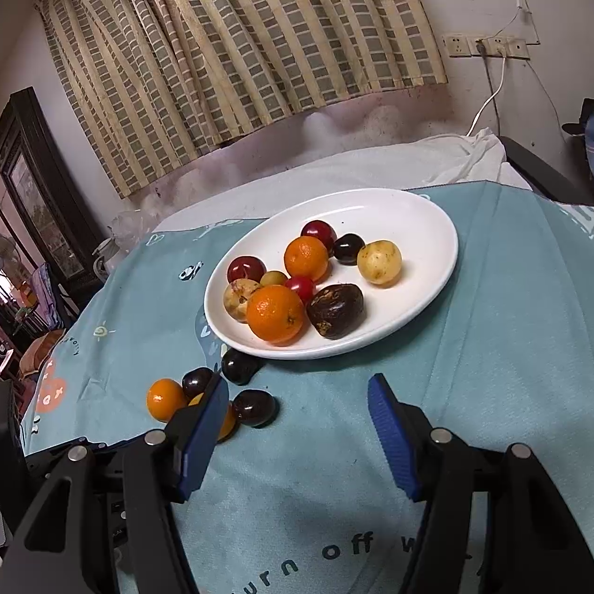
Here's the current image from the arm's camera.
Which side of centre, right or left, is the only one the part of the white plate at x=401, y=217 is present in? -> right
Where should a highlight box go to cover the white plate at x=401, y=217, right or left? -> right
